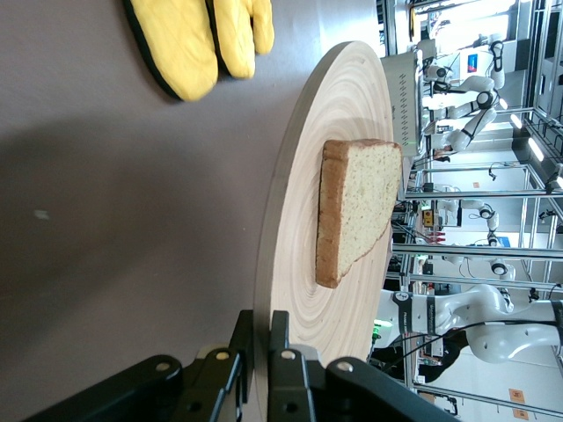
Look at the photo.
Operator: How much distance separates the camera from the bread at (361, 207), in mm? Format: JSON
Robot: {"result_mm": 273}
Operator: What is the distance between the camera and the spot at pixel (206, 396), in mm? Format: JSON
Robot: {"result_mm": 92}
Operator: Estimate the distance from the camera to the spot at pixel (84, 342). In mm, please. Format: JSON
Robot: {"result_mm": 236}
Operator: The spot at pixel (84, 293) is how far from the camera, in mm? Format: JSON
Robot: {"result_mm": 236}
Operator: Depth to the spot at pixel (122, 128), please. In mm, please. Format: JSON
Robot: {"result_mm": 266}
Operator: Work out how far the spot at pixel (354, 124) is from the bread at (361, 207). In mm, please. Format: JSON
Robot: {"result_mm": 65}
